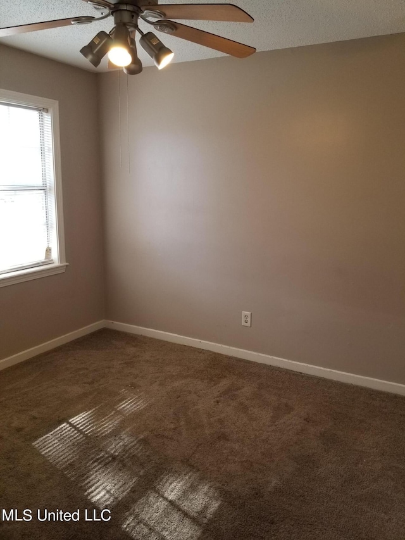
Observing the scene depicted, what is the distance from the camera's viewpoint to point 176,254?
3789 mm

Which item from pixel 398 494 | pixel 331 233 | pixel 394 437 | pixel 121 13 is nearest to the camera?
pixel 121 13

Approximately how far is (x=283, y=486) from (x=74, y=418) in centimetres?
133

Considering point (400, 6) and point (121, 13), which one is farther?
point (400, 6)

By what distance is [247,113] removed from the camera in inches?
128

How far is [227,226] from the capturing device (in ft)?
11.4

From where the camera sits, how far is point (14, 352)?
3432 mm

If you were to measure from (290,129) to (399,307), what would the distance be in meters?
1.46

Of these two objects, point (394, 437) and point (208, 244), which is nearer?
point (394, 437)

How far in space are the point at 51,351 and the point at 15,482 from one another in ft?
5.46

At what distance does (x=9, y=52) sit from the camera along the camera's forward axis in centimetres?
314

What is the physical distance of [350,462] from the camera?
2.31m

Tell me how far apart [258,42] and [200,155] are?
0.94 meters

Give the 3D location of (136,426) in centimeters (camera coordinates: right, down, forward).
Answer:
(-40, 94, 260)

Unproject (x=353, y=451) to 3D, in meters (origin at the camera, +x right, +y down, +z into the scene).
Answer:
(0.84, 1.01, 2.39)

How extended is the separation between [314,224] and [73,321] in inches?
91.0

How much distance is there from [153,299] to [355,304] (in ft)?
5.89

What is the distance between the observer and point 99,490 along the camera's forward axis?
6.76 feet

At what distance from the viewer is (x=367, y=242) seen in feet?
9.71

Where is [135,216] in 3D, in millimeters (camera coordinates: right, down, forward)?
(-618, -487, 3957)

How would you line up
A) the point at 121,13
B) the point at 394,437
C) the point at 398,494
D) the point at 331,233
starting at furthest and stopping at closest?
1. the point at 331,233
2. the point at 394,437
3. the point at 398,494
4. the point at 121,13

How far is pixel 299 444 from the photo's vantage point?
2445 mm
